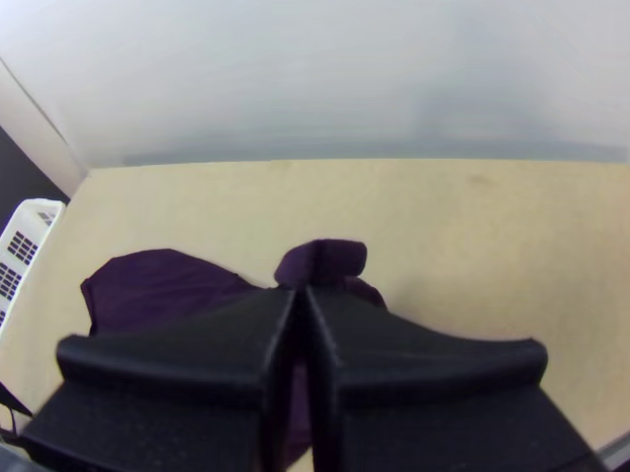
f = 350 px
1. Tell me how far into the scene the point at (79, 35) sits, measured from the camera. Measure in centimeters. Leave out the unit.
54.9
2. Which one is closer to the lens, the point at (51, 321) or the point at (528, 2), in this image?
point at (528, 2)
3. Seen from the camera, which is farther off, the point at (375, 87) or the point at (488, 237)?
point at (375, 87)
